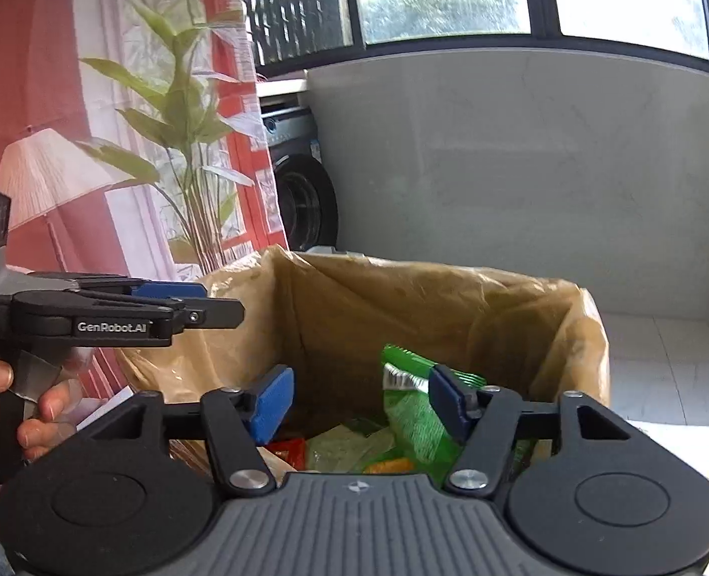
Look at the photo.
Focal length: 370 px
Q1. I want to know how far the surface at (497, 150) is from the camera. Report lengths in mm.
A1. 1163 mm

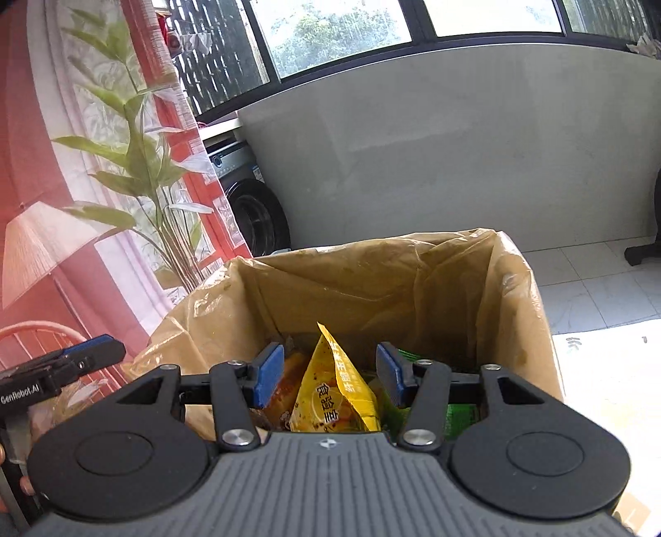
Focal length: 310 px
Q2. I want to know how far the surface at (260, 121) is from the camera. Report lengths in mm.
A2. 1296 mm

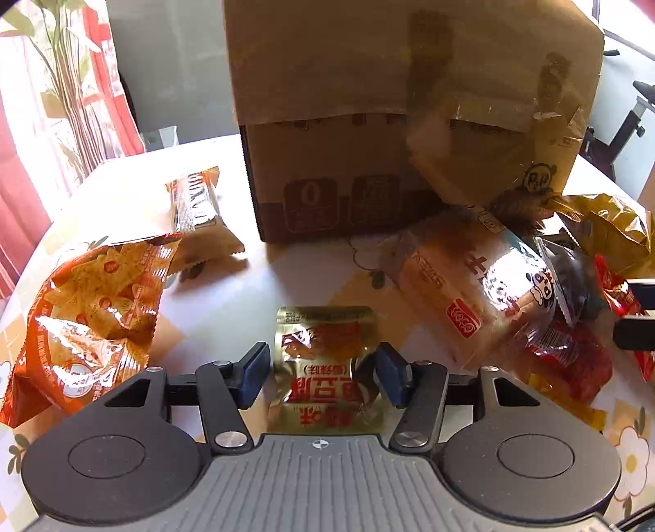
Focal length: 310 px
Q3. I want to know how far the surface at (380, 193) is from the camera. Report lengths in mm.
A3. 201 mm

